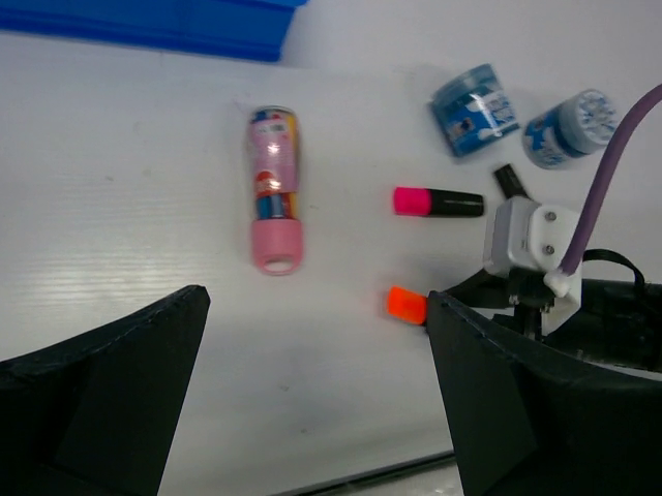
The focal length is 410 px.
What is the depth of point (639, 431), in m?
0.050
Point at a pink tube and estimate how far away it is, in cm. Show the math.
Pixel: (274, 186)
Edge pixels: (273, 106), (278, 273)
Size in the image = sqrt((278 - 273)^2 + (273 - 106)^2) = 167 px
Actual size ≈ 13.7 cm
Depth = focal length * actual size / size in the image = 410 * 13.7 / 167 = 33.6 cm
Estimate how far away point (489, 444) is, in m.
0.089
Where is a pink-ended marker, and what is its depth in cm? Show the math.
Pixel: (439, 202)
Edge pixels: (438, 216), (439, 189)
Size in the image = sqrt((439 - 438)^2 + (216 - 189)^2) = 27 px
Actual size ≈ 2.7 cm
Depth = focal length * actual size / size in the image = 410 * 2.7 / 27 = 41.0 cm
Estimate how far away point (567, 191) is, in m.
0.481
